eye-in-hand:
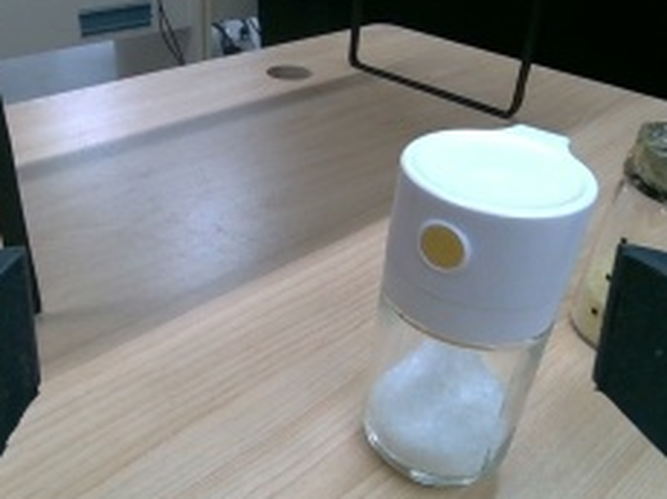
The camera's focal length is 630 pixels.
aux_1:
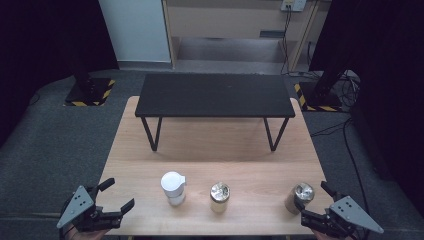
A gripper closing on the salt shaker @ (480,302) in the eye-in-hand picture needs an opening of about 6.9 centimetres.
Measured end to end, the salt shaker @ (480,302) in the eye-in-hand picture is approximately 16.3 centimetres.
